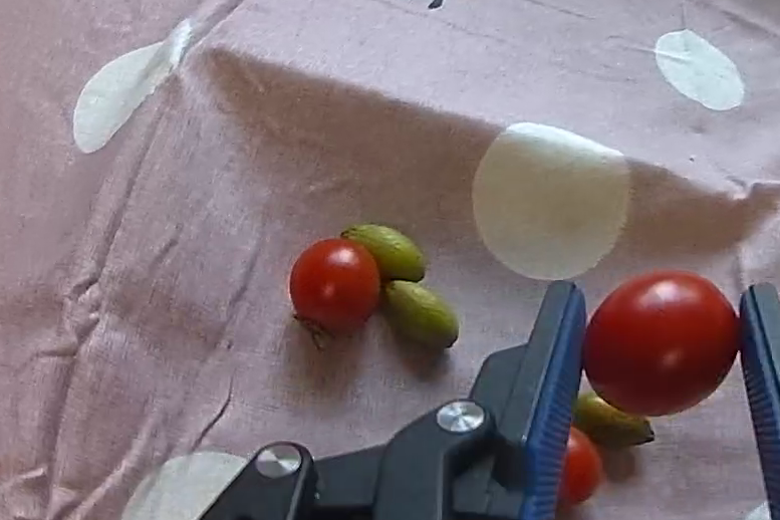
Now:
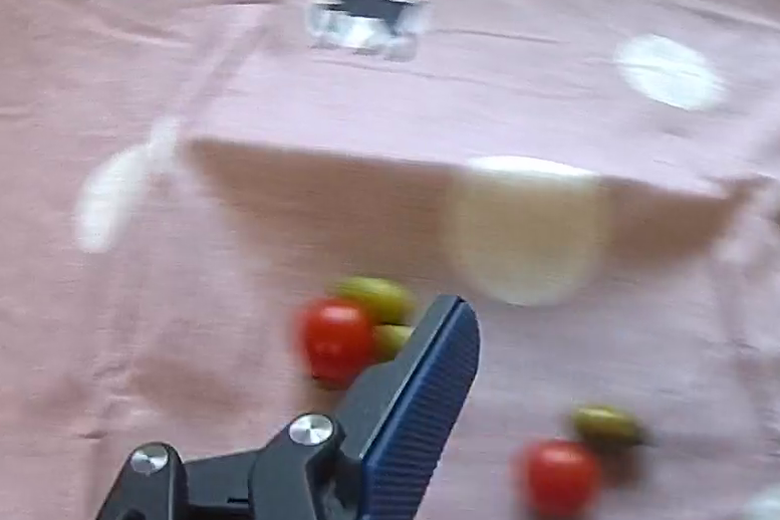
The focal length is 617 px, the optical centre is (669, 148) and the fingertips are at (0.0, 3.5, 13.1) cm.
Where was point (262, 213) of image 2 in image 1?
[274, 140]
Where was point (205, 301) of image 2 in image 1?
[199, 224]
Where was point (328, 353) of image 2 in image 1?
[330, 299]
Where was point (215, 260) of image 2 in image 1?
[216, 181]
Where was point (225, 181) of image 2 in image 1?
[240, 99]
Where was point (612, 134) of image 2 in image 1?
[639, 119]
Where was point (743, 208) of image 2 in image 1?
[761, 214]
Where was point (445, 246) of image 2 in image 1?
[460, 205]
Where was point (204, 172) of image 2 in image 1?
[219, 86]
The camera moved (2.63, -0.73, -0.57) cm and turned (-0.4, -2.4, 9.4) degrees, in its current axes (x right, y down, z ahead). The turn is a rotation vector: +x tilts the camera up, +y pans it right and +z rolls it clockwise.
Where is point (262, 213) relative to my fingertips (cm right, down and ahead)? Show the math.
Same point in image 1: (274, 140)
Lens distortion: too large to triangulate
Estimated depth ≈ 20.6 cm
Right of the camera ≈ -16.2 cm
Down from the camera ≈ 2.6 cm
Offset = (right, down, depth) - fingertips = (-16.2, 2.6, 20.6) - (0.0, 3.5, 13.1) = (-16.2, -0.9, 7.5) cm
Between the fingers? no
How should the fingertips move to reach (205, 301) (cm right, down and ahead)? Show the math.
Same point in image 1: (199, 224)
Lens distortion: too large to triangulate
Estimated depth ≈ 17.4 cm
Right of the camera ≈ -17.1 cm
Down from the camera ≈ 5.6 cm
Offset = (right, down, depth) - fingertips = (-17.1, 5.6, 17.4) - (0.0, 3.5, 13.1) = (-17.1, 2.1, 4.3) cm
Between the fingers? no
